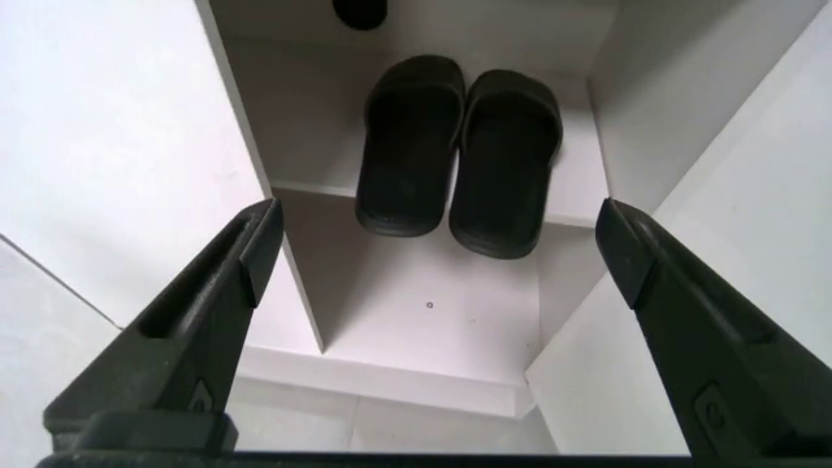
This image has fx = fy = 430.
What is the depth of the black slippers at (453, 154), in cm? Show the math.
Actual size ≈ 14.8 cm
Edge pixels: (367, 136), (549, 174)
Size in pixels = √((549 - 367)² + (174 - 136)²) = 186 px
Depth = focal length × actual size / size in pixels = 430 × 14.8 / 186 = 34.2 cm
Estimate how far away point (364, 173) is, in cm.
33.7
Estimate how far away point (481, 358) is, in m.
0.459
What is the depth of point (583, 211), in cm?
34.2
